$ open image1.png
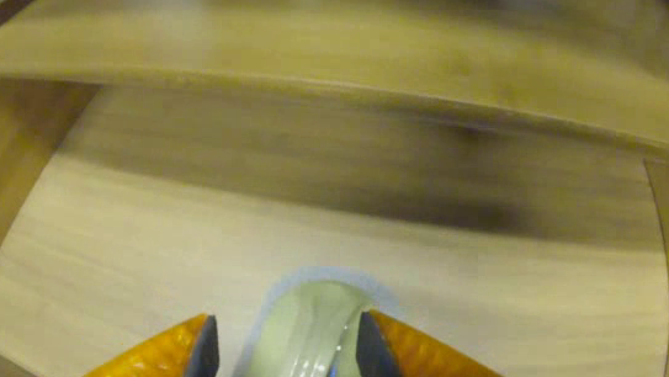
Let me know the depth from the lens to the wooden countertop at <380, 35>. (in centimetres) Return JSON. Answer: {"answer_cm": 15.7}
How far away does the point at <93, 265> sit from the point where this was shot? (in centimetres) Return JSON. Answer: {"answer_cm": 21.9}
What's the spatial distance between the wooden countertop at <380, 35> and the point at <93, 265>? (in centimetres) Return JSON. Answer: {"answer_cm": 23.0}
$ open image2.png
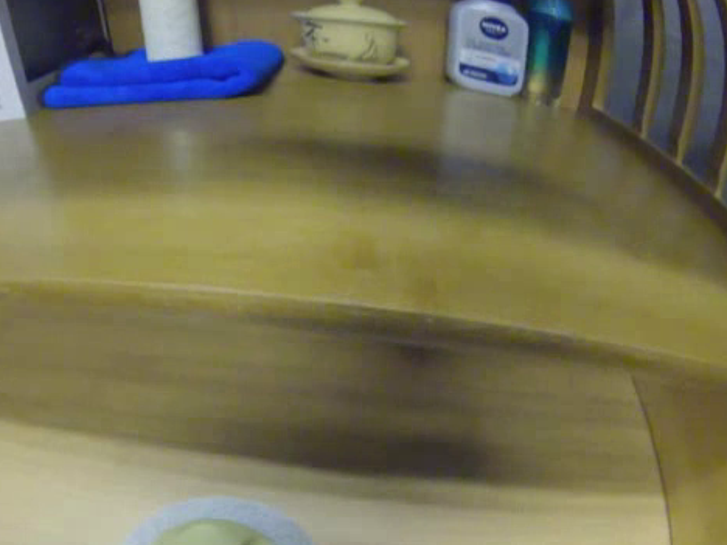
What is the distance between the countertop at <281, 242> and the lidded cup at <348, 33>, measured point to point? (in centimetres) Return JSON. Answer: {"answer_cm": 25.6}
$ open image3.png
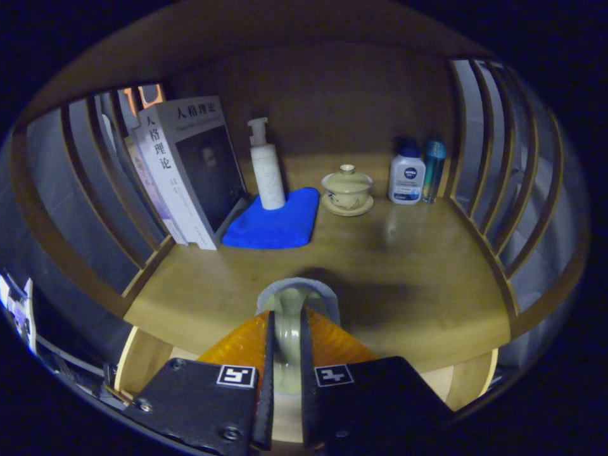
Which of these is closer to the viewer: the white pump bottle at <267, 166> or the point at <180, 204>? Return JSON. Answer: {"answer": "point at <180, 204>"}
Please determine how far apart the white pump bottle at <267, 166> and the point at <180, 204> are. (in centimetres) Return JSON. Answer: {"answer_cm": 15.3}
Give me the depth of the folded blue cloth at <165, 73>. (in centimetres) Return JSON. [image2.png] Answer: {"answer_cm": 27.1}
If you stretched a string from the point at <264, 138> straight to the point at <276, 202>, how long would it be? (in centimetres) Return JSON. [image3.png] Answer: {"answer_cm": 13.0}
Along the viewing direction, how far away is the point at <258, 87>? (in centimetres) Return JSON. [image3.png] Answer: {"answer_cm": 25.4}
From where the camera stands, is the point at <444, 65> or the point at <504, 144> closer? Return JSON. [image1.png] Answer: {"answer": "point at <444, 65>"}
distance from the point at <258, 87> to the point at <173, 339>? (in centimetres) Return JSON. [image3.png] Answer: {"answer_cm": 43.9}
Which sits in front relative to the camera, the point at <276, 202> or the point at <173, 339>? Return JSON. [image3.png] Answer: {"answer": "point at <173, 339>"}
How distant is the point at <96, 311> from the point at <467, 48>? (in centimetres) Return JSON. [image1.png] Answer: {"answer_cm": 25.9}
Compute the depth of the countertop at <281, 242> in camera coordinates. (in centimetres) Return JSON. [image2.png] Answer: {"answer_cm": 14.5}
